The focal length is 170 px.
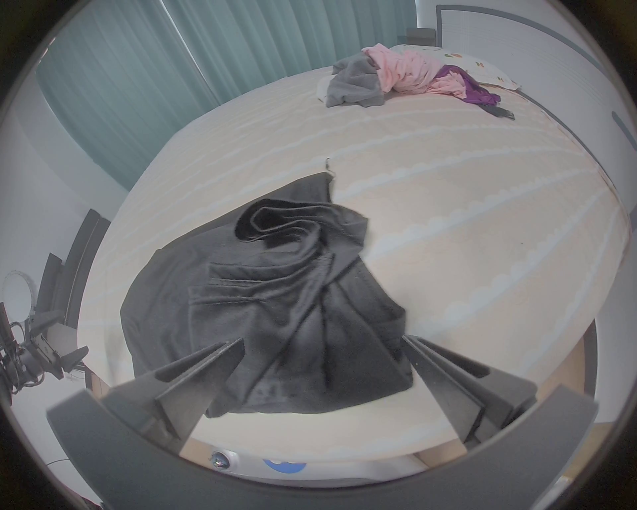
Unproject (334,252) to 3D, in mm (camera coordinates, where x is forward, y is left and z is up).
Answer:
(139, -13, 2)

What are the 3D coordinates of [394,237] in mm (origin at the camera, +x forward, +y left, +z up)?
(146, -68, 16)

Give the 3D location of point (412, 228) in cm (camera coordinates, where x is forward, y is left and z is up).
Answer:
(14.6, -8.6, 2.5)

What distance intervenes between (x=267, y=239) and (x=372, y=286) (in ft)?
0.333

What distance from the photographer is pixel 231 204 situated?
22.0 centimetres

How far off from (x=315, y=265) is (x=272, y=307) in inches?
1.75

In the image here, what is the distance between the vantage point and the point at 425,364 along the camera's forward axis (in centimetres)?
6.3

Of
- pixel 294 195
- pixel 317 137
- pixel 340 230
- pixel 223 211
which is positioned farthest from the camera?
pixel 317 137

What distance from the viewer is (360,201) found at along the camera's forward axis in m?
0.172

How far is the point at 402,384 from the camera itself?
88mm

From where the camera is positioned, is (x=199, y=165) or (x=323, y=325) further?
(x=199, y=165)

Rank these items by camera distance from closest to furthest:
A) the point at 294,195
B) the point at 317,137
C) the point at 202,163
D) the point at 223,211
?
the point at 294,195
the point at 223,211
the point at 317,137
the point at 202,163

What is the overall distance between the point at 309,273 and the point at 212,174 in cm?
30.5

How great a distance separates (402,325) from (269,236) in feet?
0.428

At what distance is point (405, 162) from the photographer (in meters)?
0.183

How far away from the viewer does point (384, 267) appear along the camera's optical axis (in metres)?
0.137

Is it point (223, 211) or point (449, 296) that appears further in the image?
point (223, 211)

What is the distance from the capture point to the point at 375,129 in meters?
0.228

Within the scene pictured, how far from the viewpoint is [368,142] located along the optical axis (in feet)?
0.704

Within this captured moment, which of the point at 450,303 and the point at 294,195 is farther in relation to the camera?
the point at 294,195

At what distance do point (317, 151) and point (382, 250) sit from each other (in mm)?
179

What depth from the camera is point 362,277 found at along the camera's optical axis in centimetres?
13.6

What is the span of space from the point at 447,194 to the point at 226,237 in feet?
0.806
